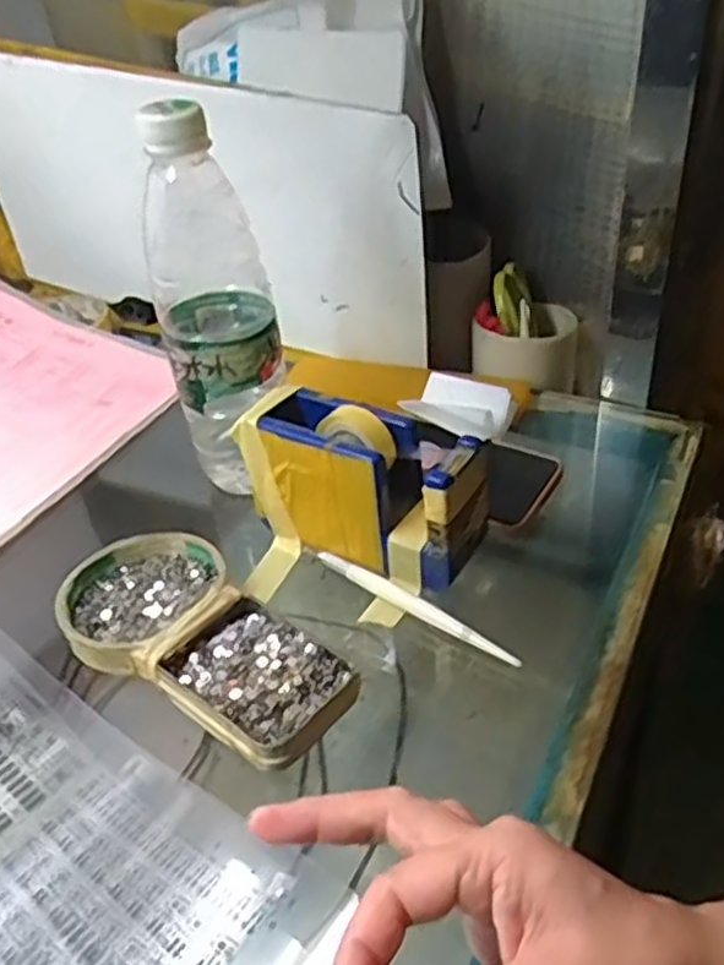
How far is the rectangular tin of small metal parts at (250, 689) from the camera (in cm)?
38.8
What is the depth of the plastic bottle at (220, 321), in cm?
46.9
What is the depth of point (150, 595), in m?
0.420
